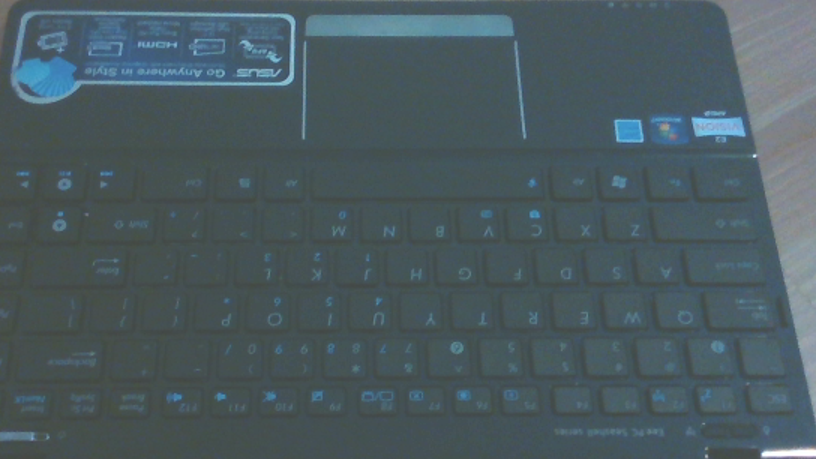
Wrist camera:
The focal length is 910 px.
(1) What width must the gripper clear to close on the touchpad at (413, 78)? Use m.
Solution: 0.087m
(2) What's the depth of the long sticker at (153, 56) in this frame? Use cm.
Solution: 36.6cm
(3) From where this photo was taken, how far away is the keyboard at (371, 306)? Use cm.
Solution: 33.0cm
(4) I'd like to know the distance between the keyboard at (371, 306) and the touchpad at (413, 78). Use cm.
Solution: 10.0cm
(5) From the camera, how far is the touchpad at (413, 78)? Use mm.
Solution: 367mm
